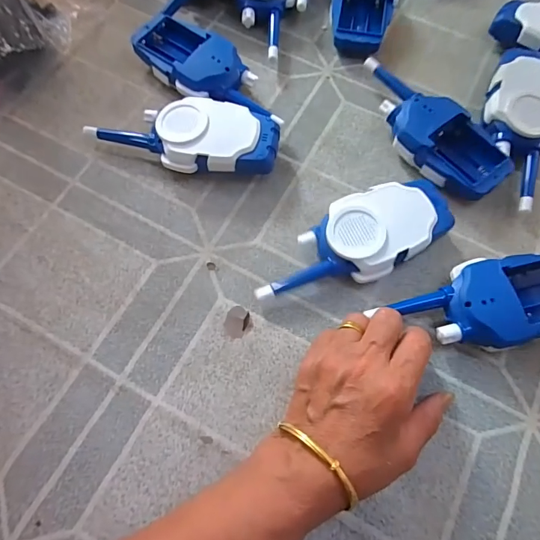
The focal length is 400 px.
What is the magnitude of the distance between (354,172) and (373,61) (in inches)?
4.36

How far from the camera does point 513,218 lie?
0.35 m

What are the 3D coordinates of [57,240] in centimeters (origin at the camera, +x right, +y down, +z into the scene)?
(-17.3, -2.4, 32.4)

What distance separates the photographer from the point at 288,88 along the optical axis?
0.39m

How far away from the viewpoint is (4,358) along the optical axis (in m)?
0.29

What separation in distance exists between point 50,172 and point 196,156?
0.13m

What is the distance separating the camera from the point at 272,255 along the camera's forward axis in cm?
33.0

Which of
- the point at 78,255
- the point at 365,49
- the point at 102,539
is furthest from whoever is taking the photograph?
the point at 365,49

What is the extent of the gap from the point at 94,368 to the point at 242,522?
5.92 inches

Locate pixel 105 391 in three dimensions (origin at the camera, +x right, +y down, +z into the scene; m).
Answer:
(-0.118, 0.087, 0.284)

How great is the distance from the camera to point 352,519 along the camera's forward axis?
258mm

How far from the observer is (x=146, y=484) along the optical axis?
0.26 metres

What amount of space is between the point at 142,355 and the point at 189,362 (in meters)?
0.04

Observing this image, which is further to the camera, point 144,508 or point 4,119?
point 4,119

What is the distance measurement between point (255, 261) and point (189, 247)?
0.183 ft

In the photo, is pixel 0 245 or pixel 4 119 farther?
pixel 4 119

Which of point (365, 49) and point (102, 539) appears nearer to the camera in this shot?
point (102, 539)

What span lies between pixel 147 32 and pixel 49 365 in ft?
1.00

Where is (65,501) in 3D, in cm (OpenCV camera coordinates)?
(-13.2, 15.0, 25.6)

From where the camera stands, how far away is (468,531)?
257mm

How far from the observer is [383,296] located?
319 mm

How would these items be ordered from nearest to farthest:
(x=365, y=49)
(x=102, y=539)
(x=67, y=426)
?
(x=102, y=539), (x=67, y=426), (x=365, y=49)

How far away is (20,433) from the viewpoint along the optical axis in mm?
268
